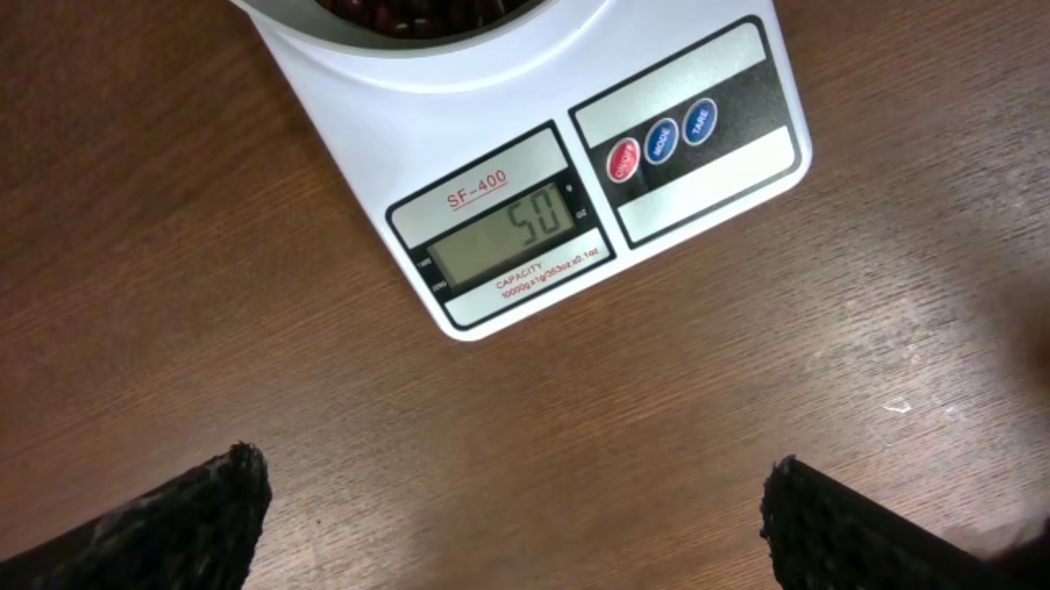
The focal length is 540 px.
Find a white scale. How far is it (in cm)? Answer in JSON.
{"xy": [548, 145], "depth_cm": 18.5}
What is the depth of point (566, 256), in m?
0.20
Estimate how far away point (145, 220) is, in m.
0.21
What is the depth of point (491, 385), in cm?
23.3
